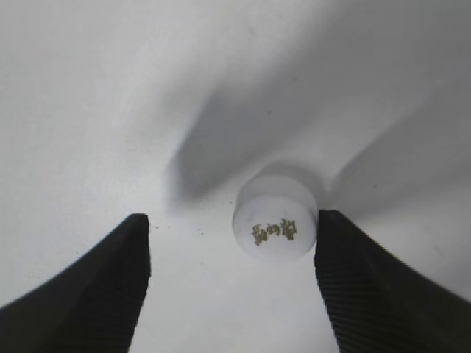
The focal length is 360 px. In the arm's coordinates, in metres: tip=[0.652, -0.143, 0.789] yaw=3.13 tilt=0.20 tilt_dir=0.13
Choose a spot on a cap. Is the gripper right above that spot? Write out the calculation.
Cap: pixel (276, 220)
Spot straight below the gripper: (234, 237)
Gap right in the image ≈ 0.014 m
Gap up in the image ≈ 0.016 m
Image right, in the arm's axes = (cos(yaw), sin(yaw)) = (cos(3.13), sin(3.13)) = (-1.000, 0.012)
Image up, in the arm's axes = (-sin(yaw), cos(yaw)) = (-0.012, -1.000)
Move = gap right * image right + gap up * image up = 0.014 * (-1.000, 0.012) + 0.016 * (-0.012, -1.000) = (-0.014, -0.016) m
Goal = tip + move = (0.652, -0.143) + (-0.014, -0.016) = (0.638, -0.159) m
Length of the move = sqrt((-0.014)^2 + (-0.016)^2) = 0.021 m
Lined up (within 0.02 m)? 0.021 >= 0.02, so no
